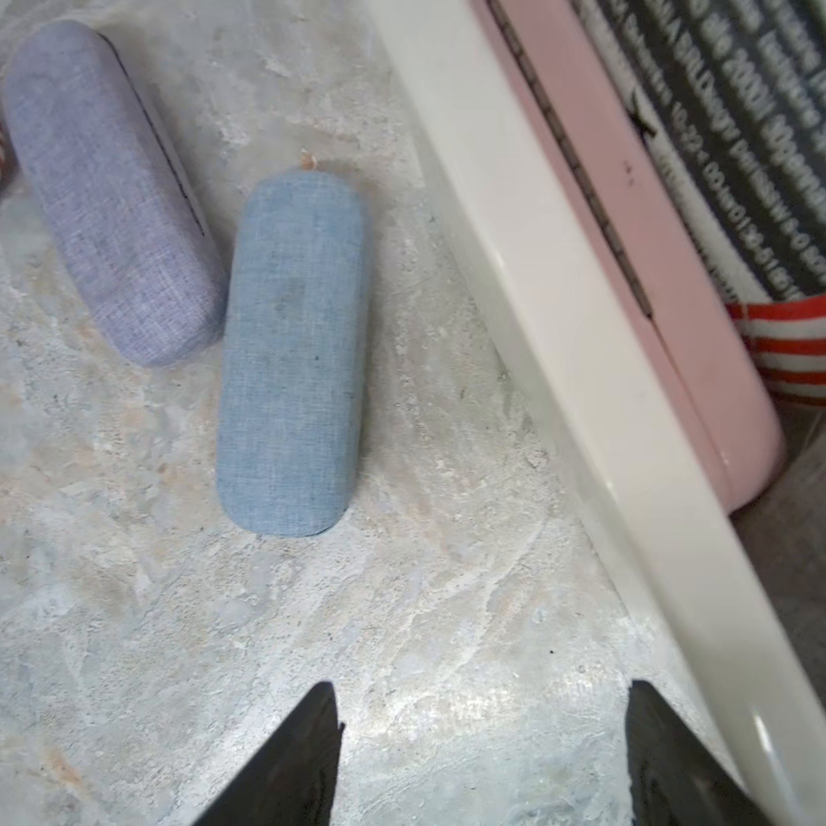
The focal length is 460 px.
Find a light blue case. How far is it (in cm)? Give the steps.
Position in the image: (297, 316)
Endpoints: (224, 348), (363, 358)
Apparent size = sqrt((363 - 224)**2 + (358 - 348)**2) = 139 px
True size ~ 6.4 cm
Depth = focal length * true size / apparent size = 460 * 6.4 / 139 = 21.2 cm
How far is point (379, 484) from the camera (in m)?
0.241
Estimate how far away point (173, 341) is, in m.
0.216
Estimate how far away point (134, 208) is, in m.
0.212
